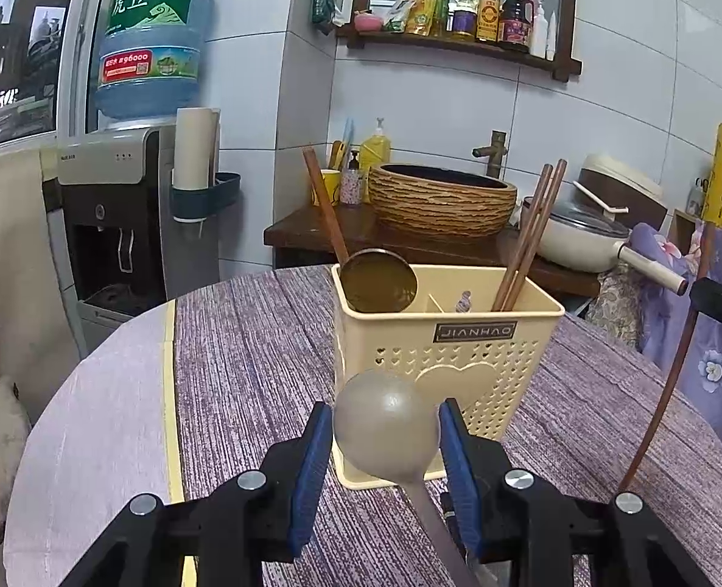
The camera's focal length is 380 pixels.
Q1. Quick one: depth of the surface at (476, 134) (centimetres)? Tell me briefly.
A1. The depth of the surface at (476, 134) is 106.8cm.

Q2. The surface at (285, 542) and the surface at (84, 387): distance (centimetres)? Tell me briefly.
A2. The Euclidean distance from the surface at (285, 542) to the surface at (84, 387) measures 37.1cm.

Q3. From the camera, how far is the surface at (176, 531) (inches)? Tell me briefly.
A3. The surface at (176, 531) has a depth from the camera of 2.4in.

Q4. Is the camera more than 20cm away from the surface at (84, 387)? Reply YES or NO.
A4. YES

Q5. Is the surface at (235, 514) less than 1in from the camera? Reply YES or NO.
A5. NO

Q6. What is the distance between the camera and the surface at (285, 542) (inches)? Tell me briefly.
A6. The surface at (285, 542) is at a depth of 2.4in.

